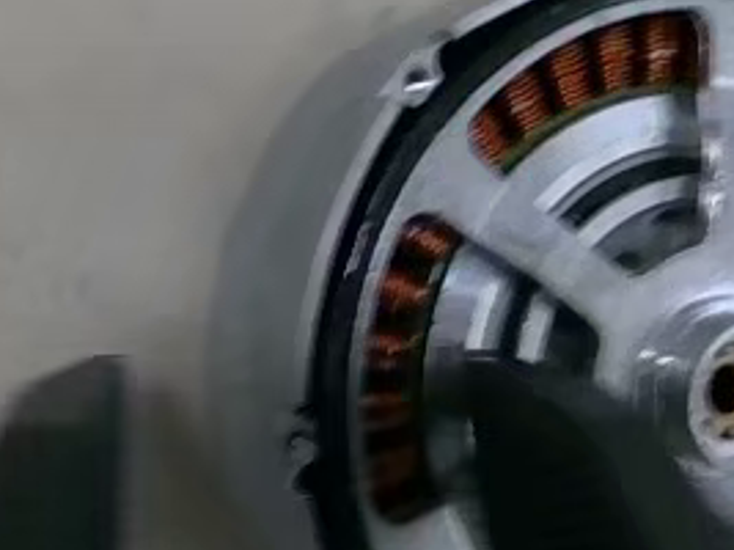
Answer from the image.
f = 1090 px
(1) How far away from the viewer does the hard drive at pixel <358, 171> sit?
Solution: Not in view
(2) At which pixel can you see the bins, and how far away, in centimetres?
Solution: Not in this picture
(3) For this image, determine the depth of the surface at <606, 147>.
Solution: About 10.8 centimeters
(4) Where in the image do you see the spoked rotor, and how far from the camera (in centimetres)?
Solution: <691, 353>, 10.5 centimeters
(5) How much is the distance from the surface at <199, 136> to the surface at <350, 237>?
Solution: About 2.1 centimeters
